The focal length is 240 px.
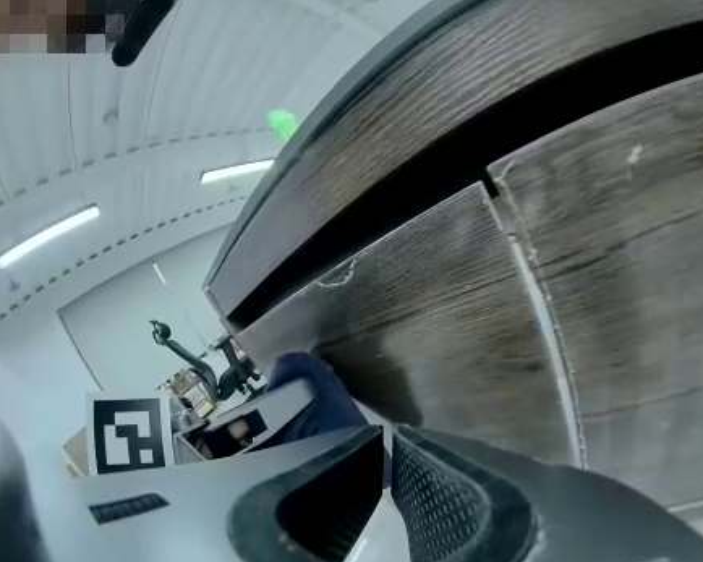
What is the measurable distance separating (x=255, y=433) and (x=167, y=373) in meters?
4.327

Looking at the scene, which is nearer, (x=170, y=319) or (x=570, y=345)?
(x=570, y=345)

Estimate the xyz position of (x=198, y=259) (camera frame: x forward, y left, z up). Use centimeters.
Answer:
(407.6, 269.3, 40.3)

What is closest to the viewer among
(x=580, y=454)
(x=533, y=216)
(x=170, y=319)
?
(x=533, y=216)

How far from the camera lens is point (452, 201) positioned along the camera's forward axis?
12.9 centimetres

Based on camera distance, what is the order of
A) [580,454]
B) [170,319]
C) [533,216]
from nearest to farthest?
1. [533,216]
2. [580,454]
3. [170,319]

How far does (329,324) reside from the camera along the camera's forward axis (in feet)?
0.751

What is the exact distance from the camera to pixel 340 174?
0.156 meters

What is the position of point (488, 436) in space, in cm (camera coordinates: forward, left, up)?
(18.2, -12.7, -14.7)

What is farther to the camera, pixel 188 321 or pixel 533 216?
pixel 188 321

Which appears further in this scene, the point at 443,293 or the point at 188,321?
the point at 188,321

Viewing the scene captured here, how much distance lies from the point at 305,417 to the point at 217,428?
7.7 cm

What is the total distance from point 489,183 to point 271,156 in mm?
4326

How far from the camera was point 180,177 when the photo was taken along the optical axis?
2968 mm

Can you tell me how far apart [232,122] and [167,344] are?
2.603 m

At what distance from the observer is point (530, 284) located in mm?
121

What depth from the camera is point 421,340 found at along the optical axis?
180 mm

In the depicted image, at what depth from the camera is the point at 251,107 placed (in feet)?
8.723

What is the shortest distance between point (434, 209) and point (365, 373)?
0.553 feet

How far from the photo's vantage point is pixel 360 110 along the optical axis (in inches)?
5.20

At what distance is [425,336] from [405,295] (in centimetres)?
3.6

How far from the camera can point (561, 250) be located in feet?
0.342

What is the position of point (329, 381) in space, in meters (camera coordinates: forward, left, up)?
(0.235, 0.024, -0.100)
